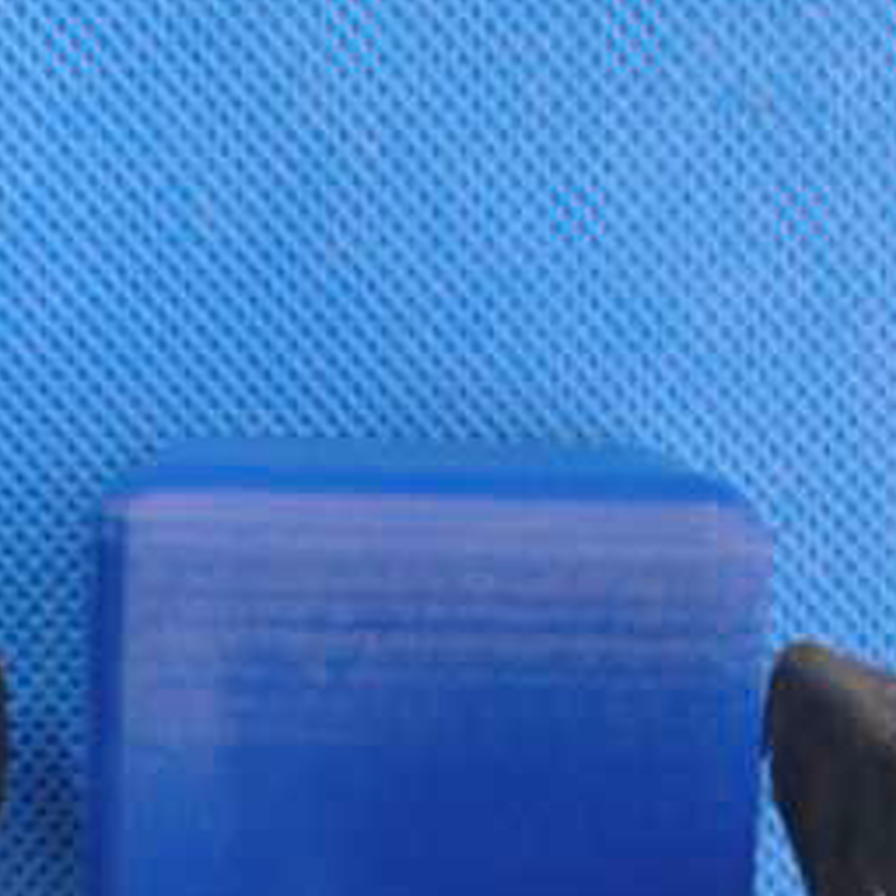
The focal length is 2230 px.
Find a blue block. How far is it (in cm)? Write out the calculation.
Position in the image: (425, 792)
Opposite edges: (93, 765), (758, 780)
Apparent size = √((758 − 93)² + (780 − 765)²) = 665 px
True size ≈ 4.2 cm
Depth = focal length × true size / apparent size = 2230 × 4.2 / 665 = 14.1 cm
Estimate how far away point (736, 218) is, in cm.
17.1
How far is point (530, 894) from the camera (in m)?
0.139
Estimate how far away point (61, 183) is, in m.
0.171
